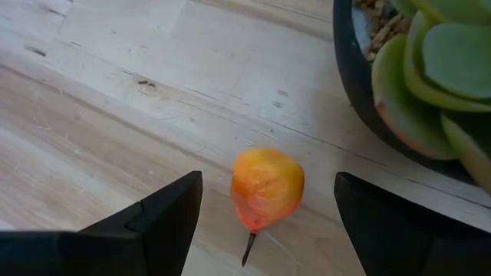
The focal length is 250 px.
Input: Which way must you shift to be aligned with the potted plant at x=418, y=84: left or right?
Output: right
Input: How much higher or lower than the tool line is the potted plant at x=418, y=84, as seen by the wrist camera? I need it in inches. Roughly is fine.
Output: 2 in up
